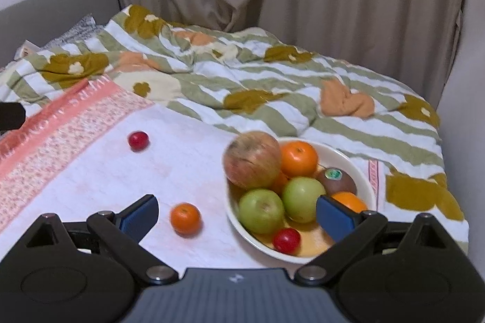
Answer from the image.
Suppose the photo fades out column by column, beginning on the right. Is the stickered kiwi gone before the middle of the picture?
yes
In standard image coordinates, is the x value of the stickered kiwi greater than half the image width?
yes
